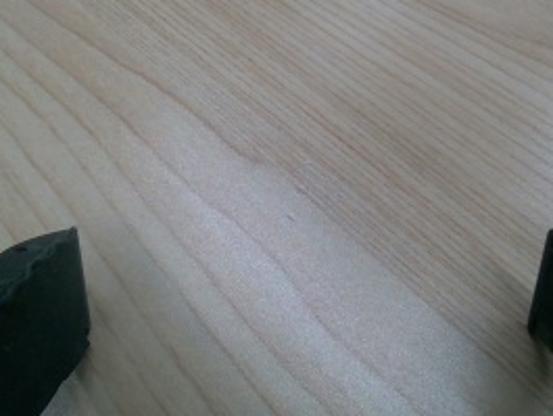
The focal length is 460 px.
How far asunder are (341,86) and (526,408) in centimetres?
8.8

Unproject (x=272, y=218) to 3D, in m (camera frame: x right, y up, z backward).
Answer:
(-0.001, -0.003, -0.108)

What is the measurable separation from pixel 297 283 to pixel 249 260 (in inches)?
0.47

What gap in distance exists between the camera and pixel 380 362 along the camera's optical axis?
9.3cm

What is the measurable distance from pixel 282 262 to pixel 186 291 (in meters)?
0.022

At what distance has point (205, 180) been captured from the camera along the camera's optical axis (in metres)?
0.112

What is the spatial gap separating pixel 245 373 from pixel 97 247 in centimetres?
4.4

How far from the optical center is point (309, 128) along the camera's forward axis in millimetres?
120

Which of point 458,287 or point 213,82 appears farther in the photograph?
point 213,82

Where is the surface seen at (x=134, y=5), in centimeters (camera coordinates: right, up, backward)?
(-4.4, 6.3, -14.1)

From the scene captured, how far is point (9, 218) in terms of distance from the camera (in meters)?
0.107

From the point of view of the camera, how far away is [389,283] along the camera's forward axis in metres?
0.101

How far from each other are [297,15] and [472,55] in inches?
2.07

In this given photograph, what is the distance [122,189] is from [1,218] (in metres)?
0.029

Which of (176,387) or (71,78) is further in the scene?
(71,78)

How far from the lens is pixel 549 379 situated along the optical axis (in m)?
0.091

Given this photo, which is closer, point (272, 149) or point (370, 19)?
point (272, 149)

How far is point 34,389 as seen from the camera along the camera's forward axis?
6.5 cm

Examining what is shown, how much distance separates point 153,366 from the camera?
0.300ft

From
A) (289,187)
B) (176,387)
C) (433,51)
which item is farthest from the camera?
(433,51)

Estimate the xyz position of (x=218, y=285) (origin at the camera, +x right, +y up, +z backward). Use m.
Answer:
(-0.013, -0.017, -0.100)

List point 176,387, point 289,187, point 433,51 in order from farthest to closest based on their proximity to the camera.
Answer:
point 433,51 > point 289,187 > point 176,387

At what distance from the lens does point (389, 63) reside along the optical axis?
131 millimetres
